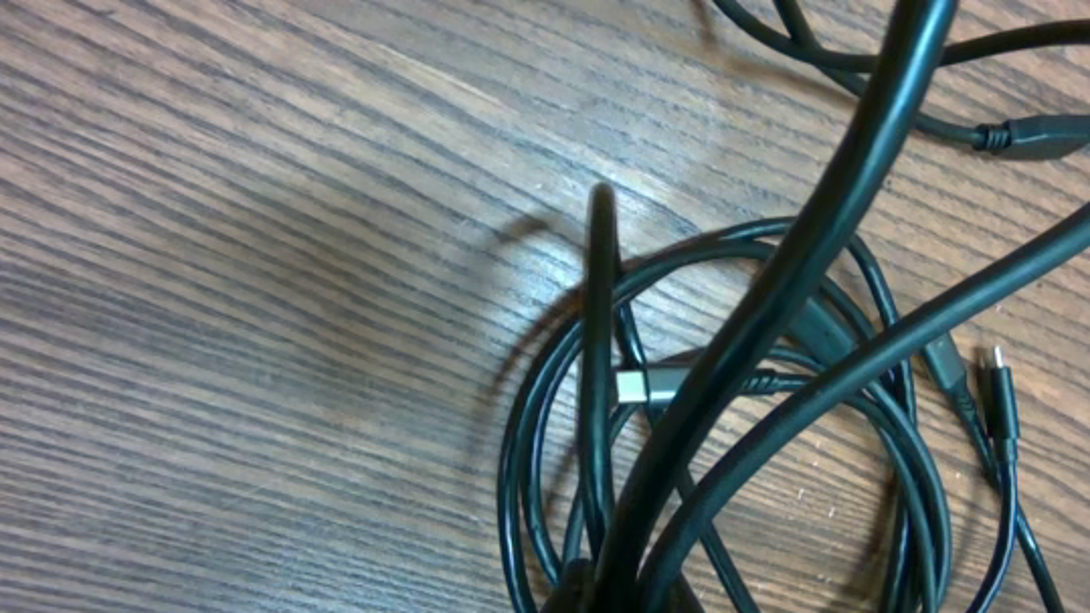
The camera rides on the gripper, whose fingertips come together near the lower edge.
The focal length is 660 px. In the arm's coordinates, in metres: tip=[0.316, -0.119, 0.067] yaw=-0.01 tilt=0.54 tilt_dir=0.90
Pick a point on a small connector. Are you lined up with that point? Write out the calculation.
Small connector: pixel (1052, 134)
Where the gripper would land: (632, 598)
Gap right in the picture ≈ 0.164 m
Gap up in the picture ≈ 0.105 m
Picture right, in the arm's axes = (cos(yaw), sin(yaw)) = (cos(-0.01), sin(-0.01)) = (1.000, -0.010)
Picture up, in the arm's axes = (-sin(yaw), cos(yaw)) = (0.010, 1.000)
Move = gap right × picture right + gap up × picture up = 0.164 × (1.000, -0.010) + 0.105 × (0.010, 1.000) = (0.165, 0.103) m
New position = tip + move = (0.316, -0.119) + (0.165, 0.103) = (0.481, -0.016) m
Distance to move = √(0.165² + 0.103²) = 0.195 m
Lined up (within 0.02 m)? 0.195 ≥ 0.02, so no
